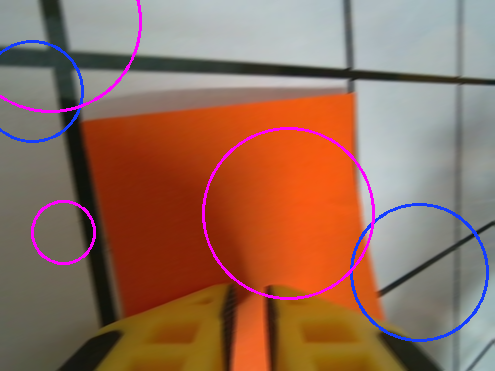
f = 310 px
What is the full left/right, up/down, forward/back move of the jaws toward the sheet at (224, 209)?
Left: 0.008 m / up: 0.026 m / forward: 0.010 m
